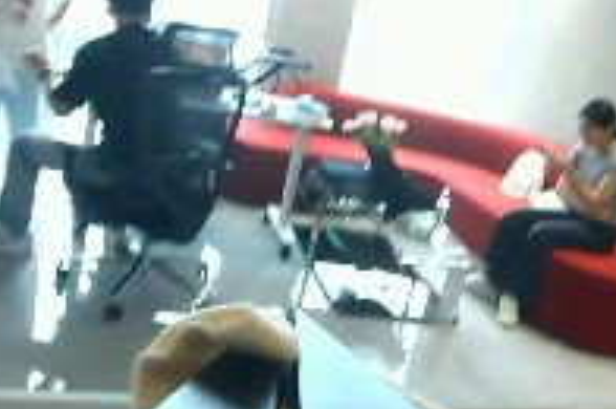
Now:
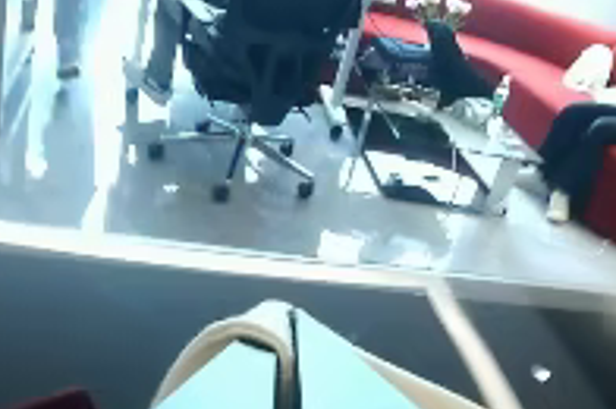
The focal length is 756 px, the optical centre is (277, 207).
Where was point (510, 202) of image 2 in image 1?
[461, 310]
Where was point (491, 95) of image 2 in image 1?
[433, 208]
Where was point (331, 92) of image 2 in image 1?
[278, 214]
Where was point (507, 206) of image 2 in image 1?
[458, 313]
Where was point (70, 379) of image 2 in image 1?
out of view
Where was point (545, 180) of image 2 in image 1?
[494, 285]
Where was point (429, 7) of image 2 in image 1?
[365, 129]
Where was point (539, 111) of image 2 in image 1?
[480, 219]
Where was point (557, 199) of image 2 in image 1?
[506, 303]
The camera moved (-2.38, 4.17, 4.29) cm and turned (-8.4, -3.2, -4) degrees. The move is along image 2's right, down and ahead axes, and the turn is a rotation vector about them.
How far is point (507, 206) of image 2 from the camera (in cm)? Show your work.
In image 1: (458, 313)
Lens distortion: small
Corrected for the turn = (458, 313) rotated by (8.4, 3.2, 4) degrees = (497, 216)
Disparity in x = 497 - 507 = -10 px
Pixels from centre = 497 - 277 = 220 px
Depth = (focal length × move right - pixels from centre × move ahead) / disparity = (756 × (-2.38) - 220 × 4.29) / (-10) = (-1799.28 - 943.8) / (-10) = -2743.08 / (-10) = 274.3 cm
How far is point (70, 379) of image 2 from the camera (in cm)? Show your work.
In image 1: out of view, so can't triangulate
Depth by eye ≈ 84.6 cm
